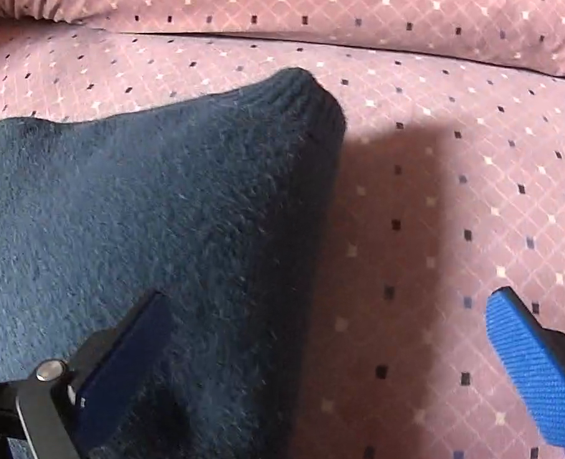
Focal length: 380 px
| the point at (114, 18) depth from viewpoint | 15.4 inches |
| depth of the point at (93, 35) | 16.1 inches |
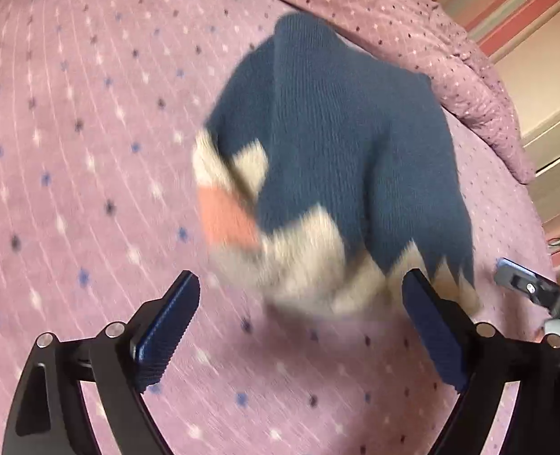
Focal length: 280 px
| the point at (125, 80) depth from viewpoint | 7.4 inches |
| depth of the point at (330, 133) | 6.3 inches |
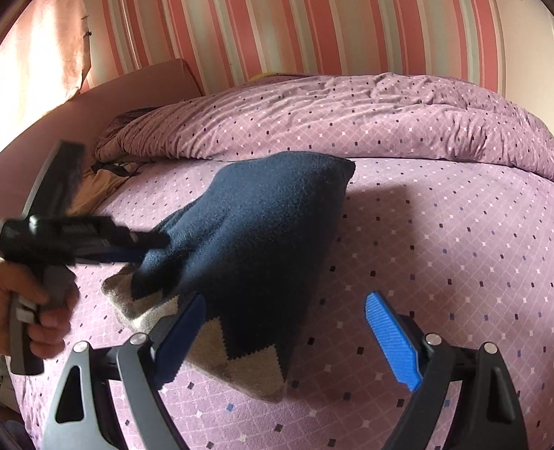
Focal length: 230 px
| the point at (394, 395) depth from viewpoint | 5.7 inches |
| depth of the point at (339, 171) | 11.1 inches |
